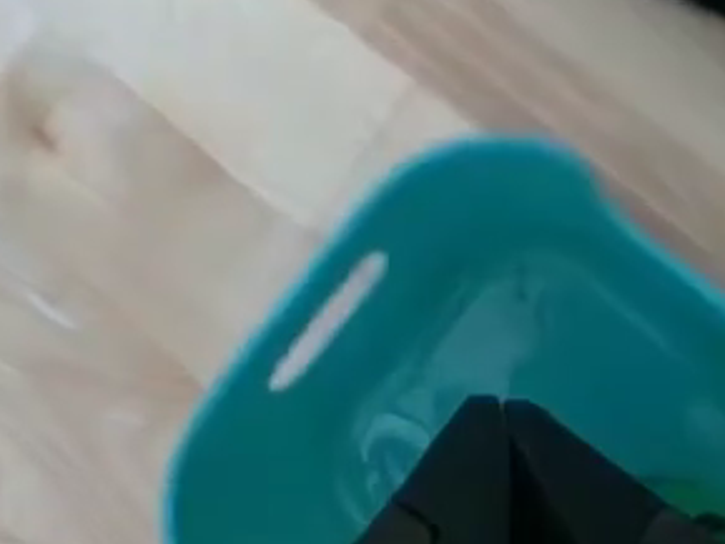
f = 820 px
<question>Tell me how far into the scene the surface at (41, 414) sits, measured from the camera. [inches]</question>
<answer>Somewhere near 9.0 inches.</answer>
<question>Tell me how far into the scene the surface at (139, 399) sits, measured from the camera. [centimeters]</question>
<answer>21.9 centimeters.</answer>
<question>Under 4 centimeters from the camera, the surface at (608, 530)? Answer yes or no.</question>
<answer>No.</answer>
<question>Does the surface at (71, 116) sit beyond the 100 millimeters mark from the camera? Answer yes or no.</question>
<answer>Yes.</answer>
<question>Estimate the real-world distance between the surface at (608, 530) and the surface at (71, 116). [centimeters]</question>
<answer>Roughly 20.4 centimeters.</answer>
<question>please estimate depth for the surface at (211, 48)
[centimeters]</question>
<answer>22.1 centimeters, roughly.</answer>
